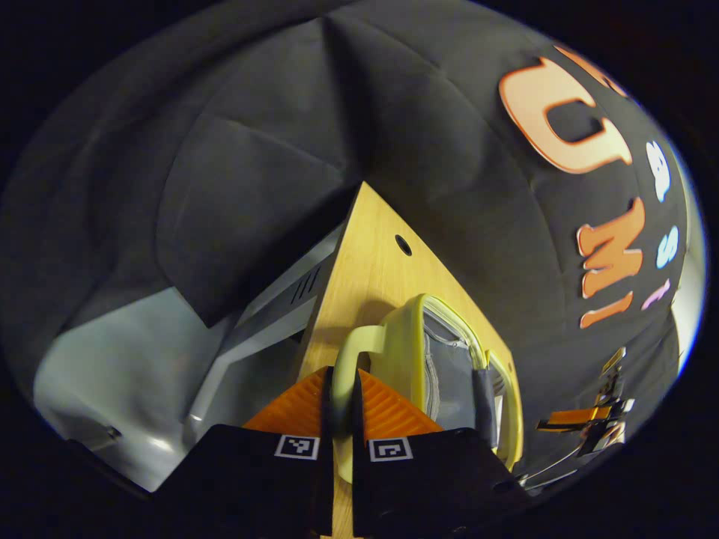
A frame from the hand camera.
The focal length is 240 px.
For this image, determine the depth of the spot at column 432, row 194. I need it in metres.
0.555 m
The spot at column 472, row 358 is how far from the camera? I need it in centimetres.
33.7 cm
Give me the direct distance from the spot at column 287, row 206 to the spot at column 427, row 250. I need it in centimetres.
41.5 cm
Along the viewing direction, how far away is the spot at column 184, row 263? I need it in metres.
0.582 m
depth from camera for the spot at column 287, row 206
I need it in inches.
22.9 in
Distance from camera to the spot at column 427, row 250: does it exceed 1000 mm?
No
